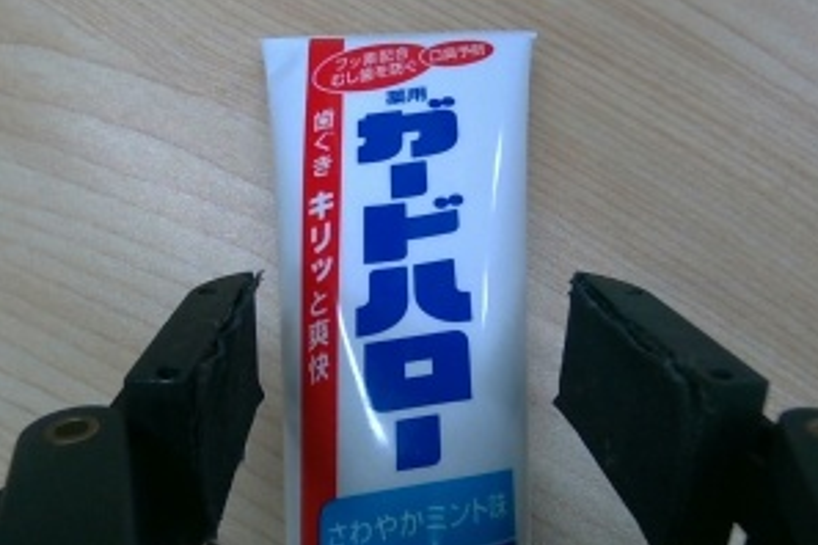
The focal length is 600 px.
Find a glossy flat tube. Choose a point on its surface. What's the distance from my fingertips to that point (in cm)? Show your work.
Where the fingertips would meet: pixel (407, 312), depth ≈ 11.2 cm
Glossy flat tube: pixel (403, 306), depth ≈ 10.2 cm
Forward = object depth - fingertip depth = 10.2 - 11.2 = -1.0 cm
Right of the fingertips ≈ -0.1 cm
Down from the fingertips ≈ -0.2 cm
Straight-line distance = sqrt(forward^2 + right^2 + down^2) = sqrt((-1.0)^2 + (-0.1)^2 + (-0.2)^2) = 1.0 cm
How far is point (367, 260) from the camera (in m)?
0.106
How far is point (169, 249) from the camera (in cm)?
13.5
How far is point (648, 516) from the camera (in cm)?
7.6
